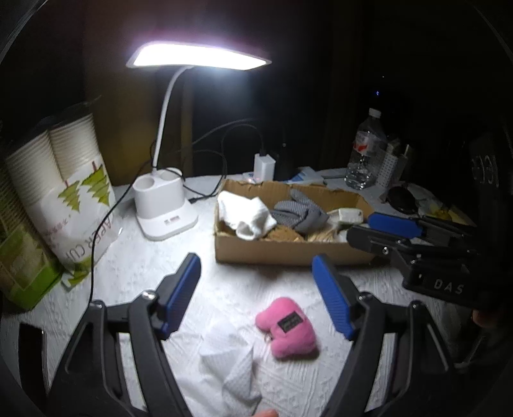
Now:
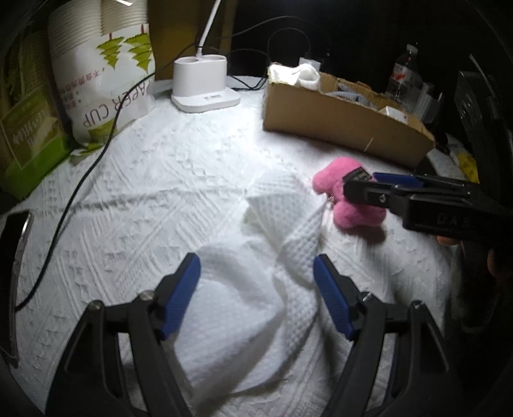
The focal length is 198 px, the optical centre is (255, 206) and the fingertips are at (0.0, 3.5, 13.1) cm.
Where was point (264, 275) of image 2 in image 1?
[216, 397]
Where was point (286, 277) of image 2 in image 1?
[231, 399]
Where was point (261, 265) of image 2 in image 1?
[214, 391]
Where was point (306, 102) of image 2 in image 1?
[249, 245]
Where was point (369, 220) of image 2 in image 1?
[298, 350]
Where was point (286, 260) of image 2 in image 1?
[229, 390]
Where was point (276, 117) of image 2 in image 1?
[225, 255]
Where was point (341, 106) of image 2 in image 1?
[282, 246]
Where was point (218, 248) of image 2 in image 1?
[186, 382]
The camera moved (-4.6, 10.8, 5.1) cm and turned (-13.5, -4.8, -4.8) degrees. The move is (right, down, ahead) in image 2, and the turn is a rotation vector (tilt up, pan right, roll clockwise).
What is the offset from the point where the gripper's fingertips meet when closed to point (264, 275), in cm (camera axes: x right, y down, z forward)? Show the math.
Match in image 1: (216, 397)
Lens distortion: too large to triangulate
Depth ≈ 11.4 cm
Right of the camera = (x − centre x) × depth / focal length = (264 − 255) × 11.4 / 198 = 0.5 cm
Down from the camera = (y − centre y) × depth / focal length = (275 − 206) × 11.4 / 198 = 4.0 cm
Offset = (right, down, depth) − fingertips = (0.5, 4.0, 11.4) − (0.0, 3.5, 13.1) = (0.5, 0.5, -1.7) cm
Between the fingers? yes
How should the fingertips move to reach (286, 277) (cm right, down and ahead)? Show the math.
Match in image 1: (231, 399)
Lens distortion: too large to triangulate
Depth ≈ 11.5 cm
Right of the camera ≈ 1.9 cm
Down from the camera ≈ 4.4 cm
Offset = (right, down, depth) − fingertips = (1.9, 4.4, 11.5) − (0.0, 3.5, 13.1) = (1.9, 0.9, -1.6) cm
Between the fingers? yes
